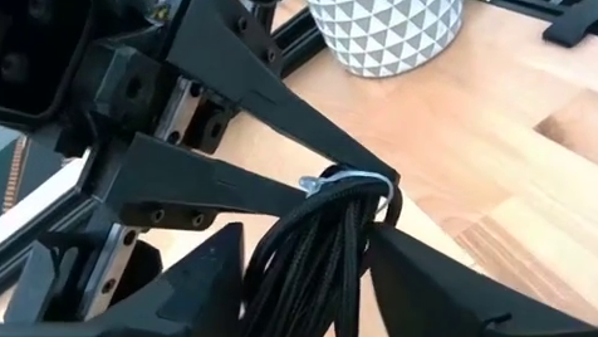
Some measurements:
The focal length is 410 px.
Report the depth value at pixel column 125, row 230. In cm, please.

13.5 centimetres.

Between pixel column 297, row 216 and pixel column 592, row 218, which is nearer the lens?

Pixel column 297, row 216.

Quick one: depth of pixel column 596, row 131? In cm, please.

27.9 centimetres.

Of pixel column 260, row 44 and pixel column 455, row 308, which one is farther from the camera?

Pixel column 260, row 44.

